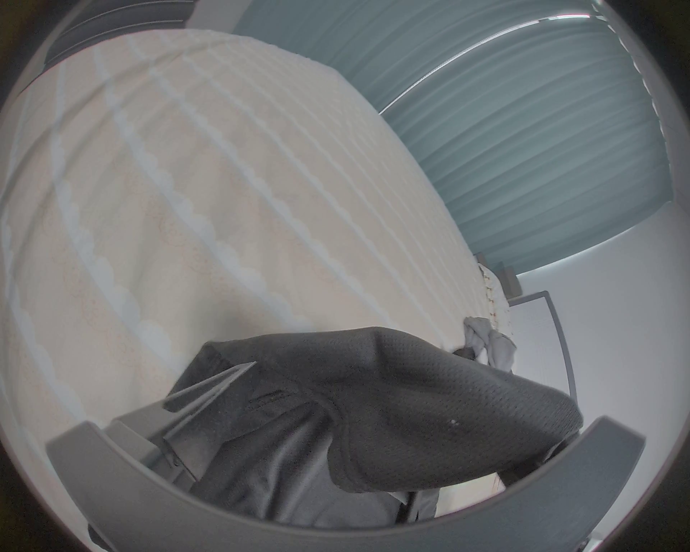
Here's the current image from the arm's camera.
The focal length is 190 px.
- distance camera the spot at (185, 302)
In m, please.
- 0.095 m.
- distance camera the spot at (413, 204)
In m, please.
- 0.475 m.
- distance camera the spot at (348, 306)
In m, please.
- 0.189 m.
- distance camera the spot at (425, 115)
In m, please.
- 0.892 m.
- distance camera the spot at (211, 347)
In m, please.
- 0.092 m.
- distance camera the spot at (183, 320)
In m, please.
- 0.091 m.
